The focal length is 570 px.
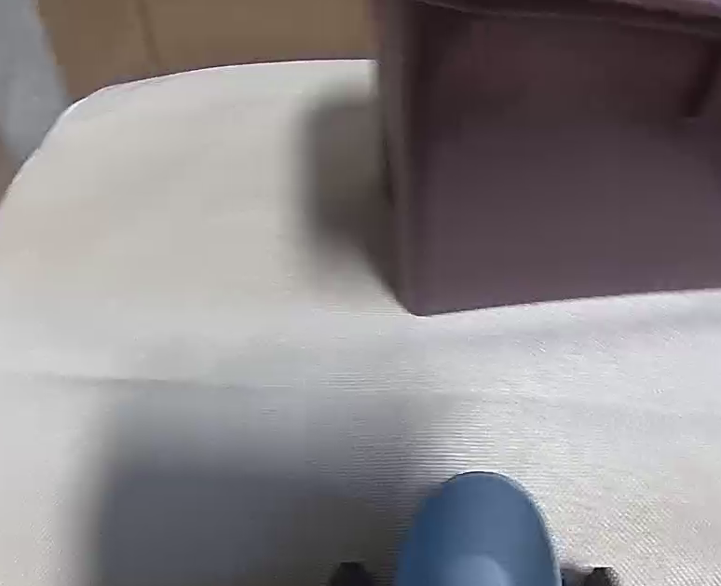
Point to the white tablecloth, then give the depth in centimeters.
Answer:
(190, 355), 15.1 centimeters

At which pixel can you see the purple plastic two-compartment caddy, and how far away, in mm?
[618, 105], 98 mm

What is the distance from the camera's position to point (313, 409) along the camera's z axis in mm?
139

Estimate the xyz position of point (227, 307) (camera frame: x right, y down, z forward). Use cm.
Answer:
(-3.8, 0.3, 16.1)

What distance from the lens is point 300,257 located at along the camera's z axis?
171 millimetres

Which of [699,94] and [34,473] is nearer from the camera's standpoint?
[699,94]

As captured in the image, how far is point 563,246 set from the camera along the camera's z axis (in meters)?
0.135

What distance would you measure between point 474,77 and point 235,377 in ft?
0.308

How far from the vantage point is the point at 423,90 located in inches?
3.81

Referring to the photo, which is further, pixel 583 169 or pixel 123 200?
pixel 123 200

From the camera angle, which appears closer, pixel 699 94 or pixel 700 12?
pixel 700 12

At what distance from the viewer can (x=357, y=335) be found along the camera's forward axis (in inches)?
5.98

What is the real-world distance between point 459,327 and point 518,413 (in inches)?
1.14

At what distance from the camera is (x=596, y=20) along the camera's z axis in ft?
0.254

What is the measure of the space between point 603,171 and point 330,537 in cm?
10.0

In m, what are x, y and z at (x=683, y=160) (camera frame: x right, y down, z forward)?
(0.068, -0.033, 0.110)

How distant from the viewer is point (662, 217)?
12.6cm

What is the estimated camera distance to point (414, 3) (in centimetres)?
8.1

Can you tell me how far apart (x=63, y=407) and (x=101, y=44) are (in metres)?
0.203
